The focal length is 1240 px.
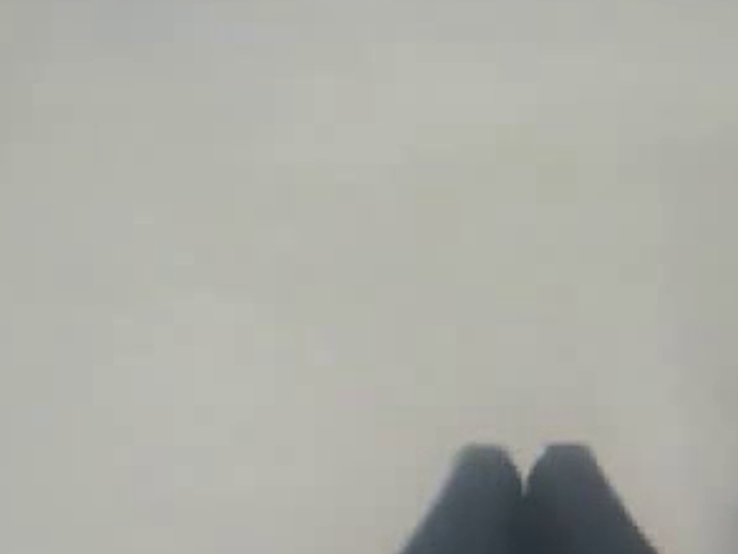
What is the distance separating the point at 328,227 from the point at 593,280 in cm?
10.4

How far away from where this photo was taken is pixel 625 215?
1.556ft

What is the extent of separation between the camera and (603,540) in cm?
9.3

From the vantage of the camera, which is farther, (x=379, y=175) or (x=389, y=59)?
(x=389, y=59)

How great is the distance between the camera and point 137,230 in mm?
482

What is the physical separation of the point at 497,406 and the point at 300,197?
143 mm

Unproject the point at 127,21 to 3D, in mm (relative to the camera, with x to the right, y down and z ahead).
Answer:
(-118, -127, 632)

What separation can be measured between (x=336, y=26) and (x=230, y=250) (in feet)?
0.63

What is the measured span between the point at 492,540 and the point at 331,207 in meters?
0.40

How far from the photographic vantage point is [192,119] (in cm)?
55.0

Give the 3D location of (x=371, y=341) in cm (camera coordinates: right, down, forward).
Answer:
(0.1, 2.2, 42.2)

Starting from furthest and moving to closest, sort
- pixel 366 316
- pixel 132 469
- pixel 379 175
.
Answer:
pixel 379 175
pixel 366 316
pixel 132 469

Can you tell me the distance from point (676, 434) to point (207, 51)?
1.055 feet

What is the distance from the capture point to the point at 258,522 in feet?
1.18

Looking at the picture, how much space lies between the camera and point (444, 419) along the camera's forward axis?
0.39 m

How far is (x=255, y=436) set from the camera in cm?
38.9

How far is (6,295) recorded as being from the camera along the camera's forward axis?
0.45m

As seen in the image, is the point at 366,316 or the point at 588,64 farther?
the point at 588,64

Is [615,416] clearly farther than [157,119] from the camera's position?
No

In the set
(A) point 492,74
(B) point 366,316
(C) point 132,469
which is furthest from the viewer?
(A) point 492,74

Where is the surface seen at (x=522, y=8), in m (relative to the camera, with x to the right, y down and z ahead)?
(0.079, -0.139, 0.632)

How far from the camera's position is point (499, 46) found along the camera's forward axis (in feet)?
1.96

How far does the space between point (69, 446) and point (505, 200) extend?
0.624 feet
